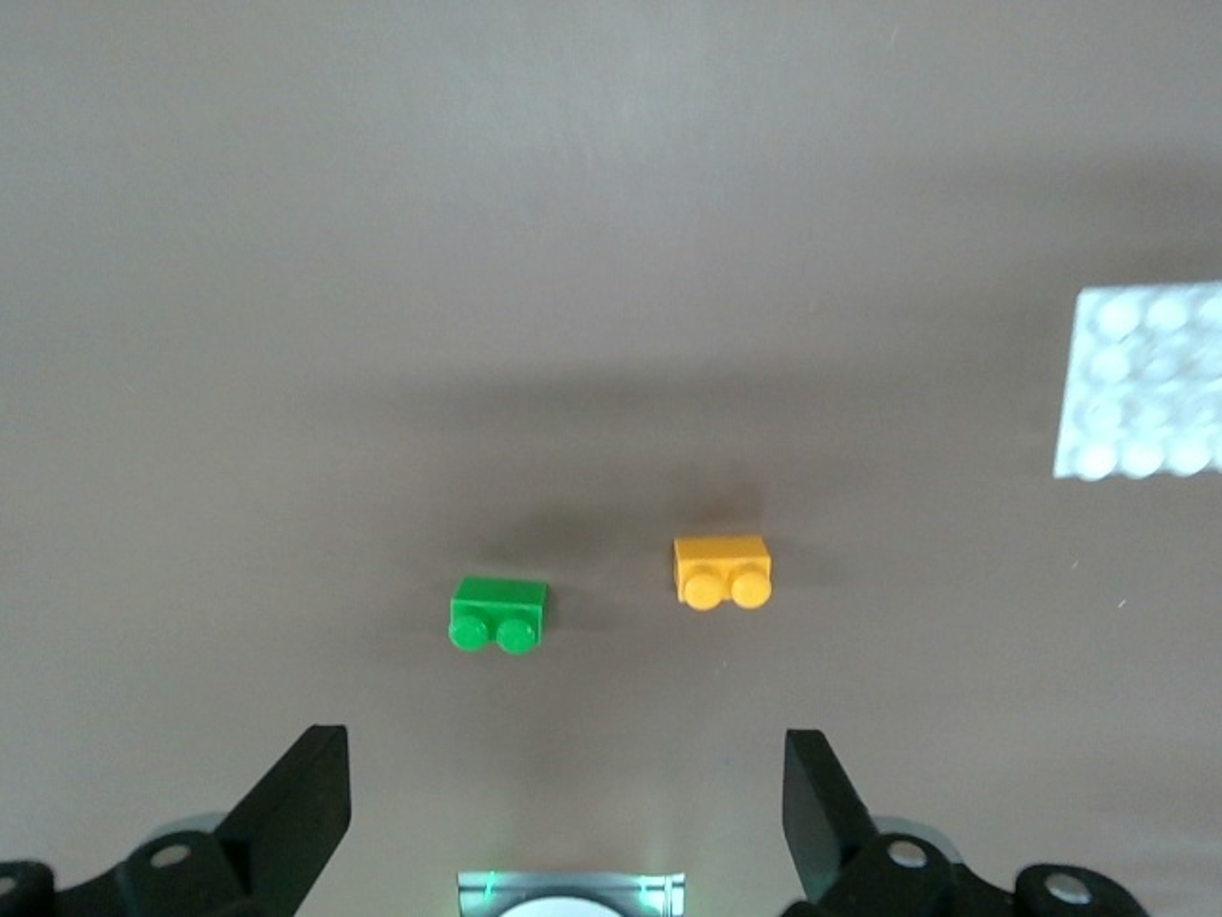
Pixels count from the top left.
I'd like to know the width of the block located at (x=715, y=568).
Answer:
0.064 meters
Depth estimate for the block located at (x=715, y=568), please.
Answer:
0.496 meters
